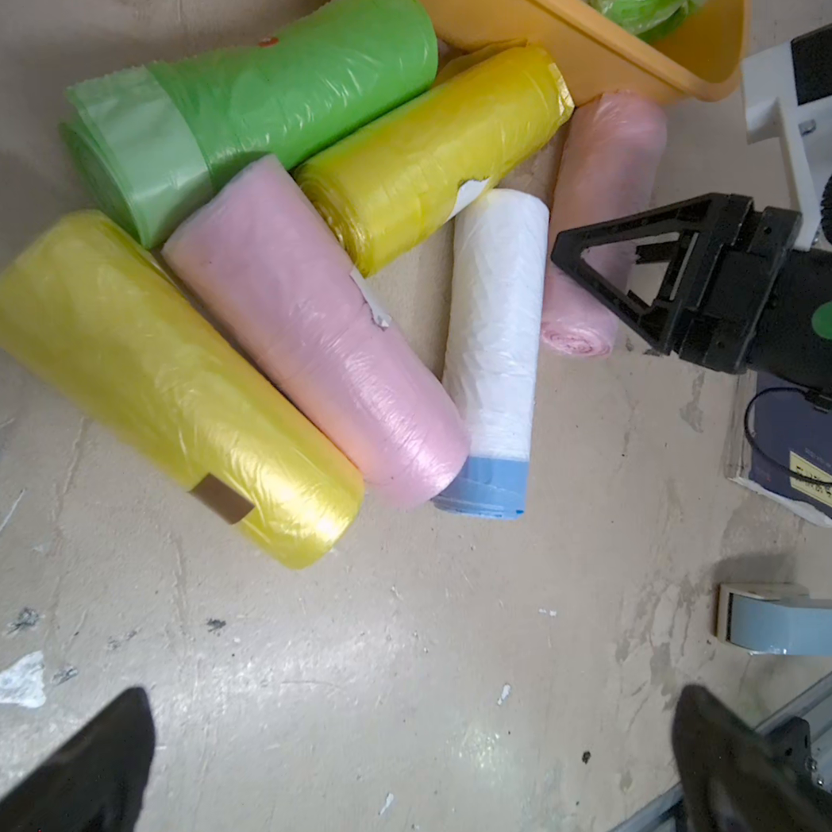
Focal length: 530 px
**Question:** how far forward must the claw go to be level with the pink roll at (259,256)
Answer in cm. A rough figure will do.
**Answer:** Approx. 12 centimeters.

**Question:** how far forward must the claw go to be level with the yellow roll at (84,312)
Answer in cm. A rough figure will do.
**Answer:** Approx. 9 centimeters.

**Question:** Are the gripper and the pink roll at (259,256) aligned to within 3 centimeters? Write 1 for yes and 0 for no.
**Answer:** 0

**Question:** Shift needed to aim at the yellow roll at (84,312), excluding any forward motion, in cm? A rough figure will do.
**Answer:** Left: 9 centimeters / up: 4 centimeters.

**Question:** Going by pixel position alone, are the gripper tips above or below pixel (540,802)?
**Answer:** Above.

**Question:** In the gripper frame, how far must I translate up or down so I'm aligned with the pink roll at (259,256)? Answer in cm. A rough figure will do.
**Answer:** Up: 5 centimeters.

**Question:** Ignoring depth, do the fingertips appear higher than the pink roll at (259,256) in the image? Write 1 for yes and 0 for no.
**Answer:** 0.

